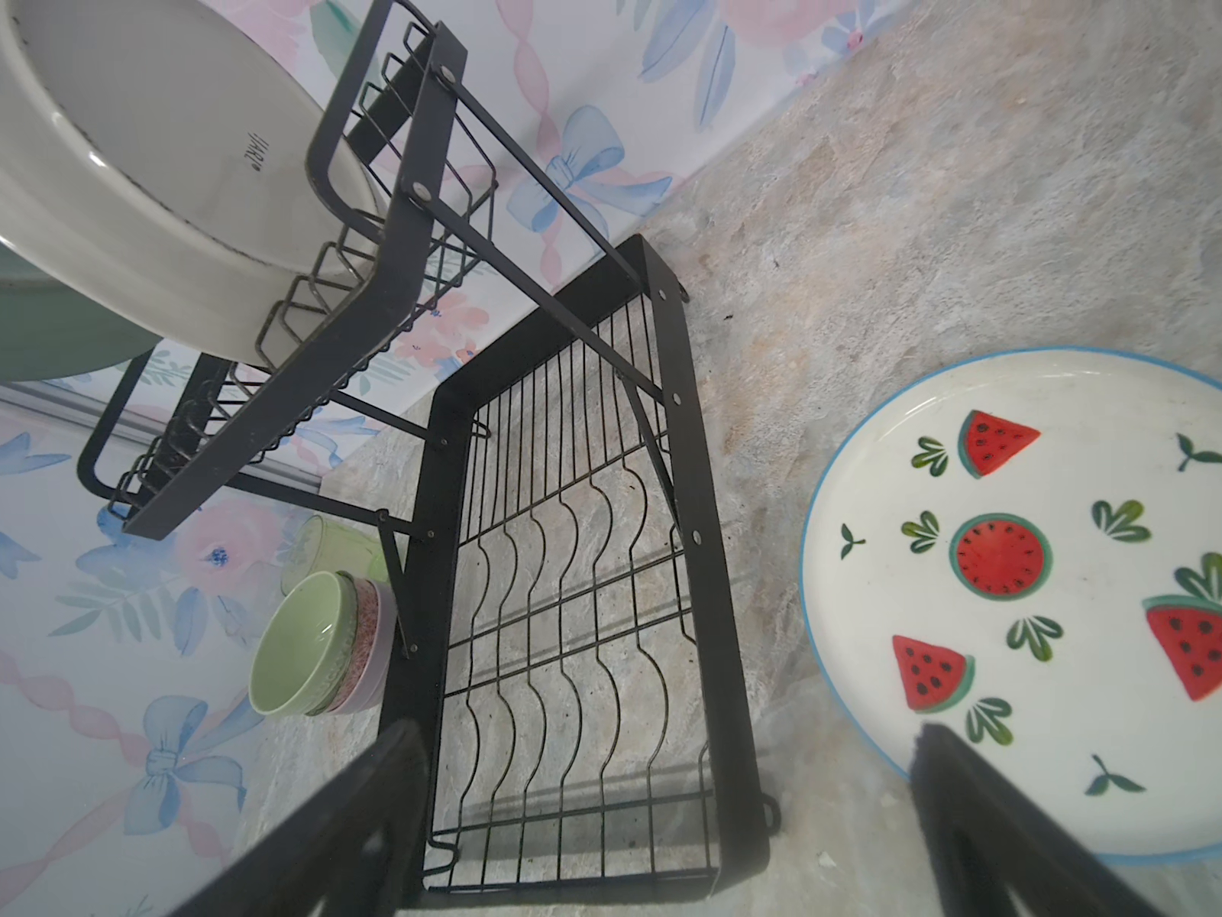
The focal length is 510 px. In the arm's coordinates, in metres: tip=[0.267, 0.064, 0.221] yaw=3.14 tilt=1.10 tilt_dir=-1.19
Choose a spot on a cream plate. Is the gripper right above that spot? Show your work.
Cream plate: at (145, 125)
Spot straight below the gripper: (917, 756)
Error right in the picture ~ -0.165 m
Error up in the picture ~ 0.202 m
Picture right, in the arm's axes = (cos(yaw), sin(yaw)) = (cos(3.14), sin(3.14)) = (-1.000, 0.002)
Picture up, in the arm's axes = (-sin(yaw), cos(yaw)) = (-0.002, -1.000)
Move = error right * picture right + error up * picture up = -0.165 * (-1.000, 0.002) + 0.202 * (-0.002, -1.000) = (0.165, -0.202) m
Target = tip + move = (0.267, 0.064) + (0.165, -0.202) = (0.432, -0.138) m
Length of the move = sqrt(0.165**2 + (-0.202)**2) = 0.261 m
Lined up (within 0.02 m)? 0.261 >= 0.02, so no
